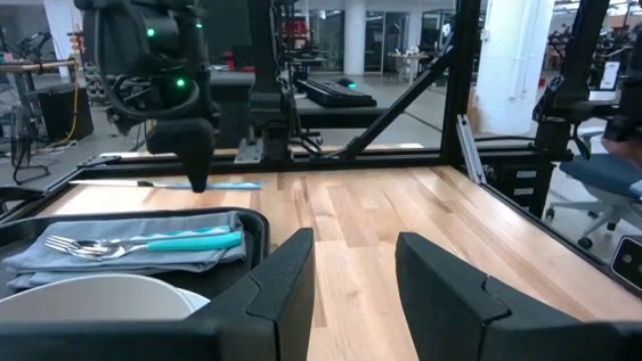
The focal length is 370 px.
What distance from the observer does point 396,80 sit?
4.445m

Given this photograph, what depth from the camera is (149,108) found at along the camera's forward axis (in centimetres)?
35.2

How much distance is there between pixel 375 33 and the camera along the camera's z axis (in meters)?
4.333

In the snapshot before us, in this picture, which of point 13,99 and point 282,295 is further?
point 13,99

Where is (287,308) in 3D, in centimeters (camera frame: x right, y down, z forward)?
(-0.6, 2.3, 6.6)

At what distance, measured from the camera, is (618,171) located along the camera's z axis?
1799mm

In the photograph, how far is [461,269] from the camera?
0.079 m

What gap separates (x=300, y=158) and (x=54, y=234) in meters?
0.408

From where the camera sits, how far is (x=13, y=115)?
283.8 cm

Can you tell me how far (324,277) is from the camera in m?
0.412

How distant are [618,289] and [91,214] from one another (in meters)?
0.639

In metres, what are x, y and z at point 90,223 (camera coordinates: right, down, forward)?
(-0.291, 0.055, 0.464)

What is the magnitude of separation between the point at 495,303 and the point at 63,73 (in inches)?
180.95

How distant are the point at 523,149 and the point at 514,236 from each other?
34.7 centimetres

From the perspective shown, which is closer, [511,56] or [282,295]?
[282,295]

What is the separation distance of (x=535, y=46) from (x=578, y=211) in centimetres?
179.2

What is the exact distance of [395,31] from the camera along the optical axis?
4.331m

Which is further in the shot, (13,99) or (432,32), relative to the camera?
(432,32)

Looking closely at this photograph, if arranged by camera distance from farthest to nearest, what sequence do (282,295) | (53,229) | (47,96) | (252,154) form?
(47,96), (252,154), (53,229), (282,295)

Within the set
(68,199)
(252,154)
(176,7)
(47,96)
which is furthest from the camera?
(47,96)

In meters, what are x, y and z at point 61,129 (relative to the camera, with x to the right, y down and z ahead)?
(-2.342, -0.462, 3.296)

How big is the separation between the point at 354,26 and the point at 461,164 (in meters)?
3.979

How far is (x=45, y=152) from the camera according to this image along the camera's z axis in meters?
3.085
